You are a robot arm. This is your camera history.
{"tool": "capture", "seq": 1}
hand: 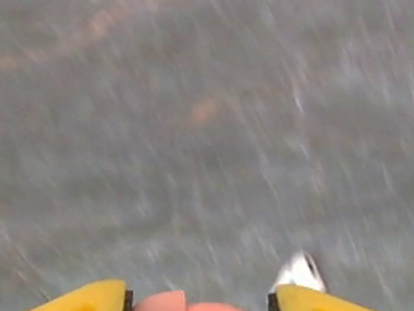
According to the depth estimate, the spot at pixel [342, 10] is 40 cm from the camera.
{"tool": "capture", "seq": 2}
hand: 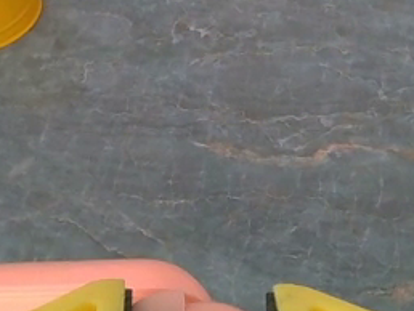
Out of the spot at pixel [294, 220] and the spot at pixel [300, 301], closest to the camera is the spot at pixel [300, 301].
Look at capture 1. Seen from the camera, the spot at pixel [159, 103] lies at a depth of 41 cm.
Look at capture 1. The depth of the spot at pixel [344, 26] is 40 cm.
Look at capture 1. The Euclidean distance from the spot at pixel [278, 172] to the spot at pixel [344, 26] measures 11 cm.
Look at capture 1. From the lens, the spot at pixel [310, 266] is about 34 cm away.
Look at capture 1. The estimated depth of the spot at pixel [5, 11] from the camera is 48 cm.
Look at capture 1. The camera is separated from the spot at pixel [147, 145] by 41 cm.
